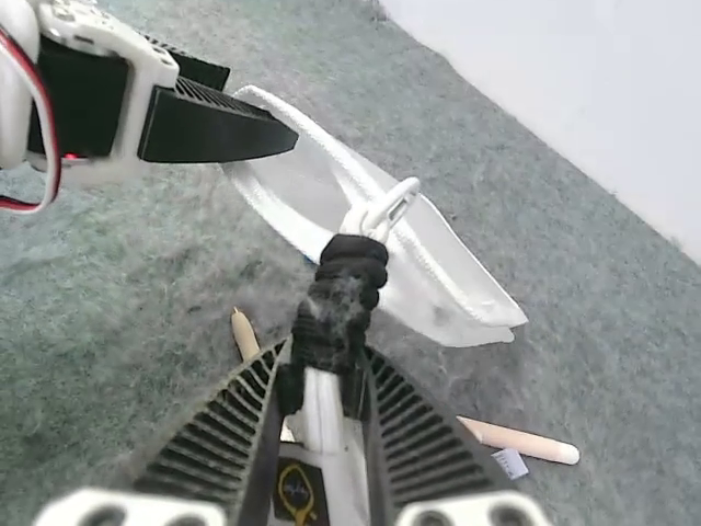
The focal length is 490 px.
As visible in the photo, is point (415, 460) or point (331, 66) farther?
point (331, 66)

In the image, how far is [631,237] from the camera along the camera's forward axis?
1.383ft

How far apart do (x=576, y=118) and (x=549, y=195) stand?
0.294 feet

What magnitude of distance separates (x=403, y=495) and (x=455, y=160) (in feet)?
1.22

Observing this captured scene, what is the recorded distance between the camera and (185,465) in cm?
8.4

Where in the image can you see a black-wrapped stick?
(341, 297)

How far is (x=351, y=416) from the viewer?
0.12 meters

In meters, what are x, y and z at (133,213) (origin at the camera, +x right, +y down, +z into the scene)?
(-0.145, -0.032, 0.318)

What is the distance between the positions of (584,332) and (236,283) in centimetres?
24.0

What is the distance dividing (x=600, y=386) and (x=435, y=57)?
1.173ft

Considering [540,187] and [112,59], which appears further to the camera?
[540,187]

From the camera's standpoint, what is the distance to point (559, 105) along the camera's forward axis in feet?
1.53

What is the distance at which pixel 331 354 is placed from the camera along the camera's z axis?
12.1 cm

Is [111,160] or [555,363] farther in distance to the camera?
[555,363]

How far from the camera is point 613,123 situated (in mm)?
439

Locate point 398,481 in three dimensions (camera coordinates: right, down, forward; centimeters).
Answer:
(0.7, 3.7, 8.5)

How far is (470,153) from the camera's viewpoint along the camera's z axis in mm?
434

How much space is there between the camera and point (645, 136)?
0.43 meters
